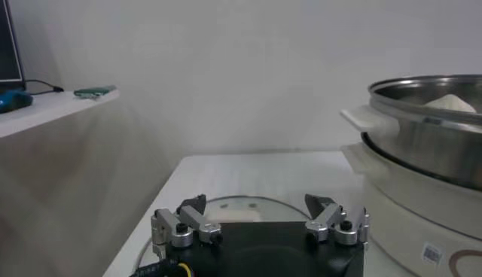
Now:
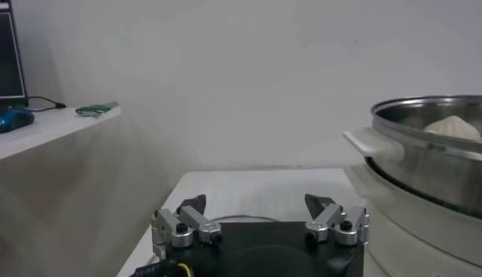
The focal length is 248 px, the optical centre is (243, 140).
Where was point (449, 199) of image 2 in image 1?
[442, 172]
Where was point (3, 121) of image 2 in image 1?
[1, 101]
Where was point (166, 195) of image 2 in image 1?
[165, 177]
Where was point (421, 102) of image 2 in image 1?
[418, 82]
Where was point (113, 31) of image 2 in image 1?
[109, 14]
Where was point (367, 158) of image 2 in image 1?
[363, 135]
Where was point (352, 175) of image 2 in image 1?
[349, 153]
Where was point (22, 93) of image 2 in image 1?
[20, 77]
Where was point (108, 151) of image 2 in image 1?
[108, 136]
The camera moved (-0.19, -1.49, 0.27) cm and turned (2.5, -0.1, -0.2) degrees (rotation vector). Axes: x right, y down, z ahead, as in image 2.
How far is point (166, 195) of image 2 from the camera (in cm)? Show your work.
Match in image 1: (165, 177)
Lens distortion: small
Without the rotation = (165, 177) rotated by (-2.5, 0.1, 0.2) degrees = (165, 188)
Shift in y = 188 - 195 = -7 px, too small to triangulate
Estimated depth ~ 76.1 cm
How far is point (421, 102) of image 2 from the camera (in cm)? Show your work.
Match in image 1: (418, 82)
Lens distortion: small
Without the rotation = (418, 82) rotated by (-2.5, 0.1, 0.2) degrees = (417, 94)
Shift in y = 94 - 102 = -8 px, too small to triangulate
Estimated depth ~ 41.9 cm
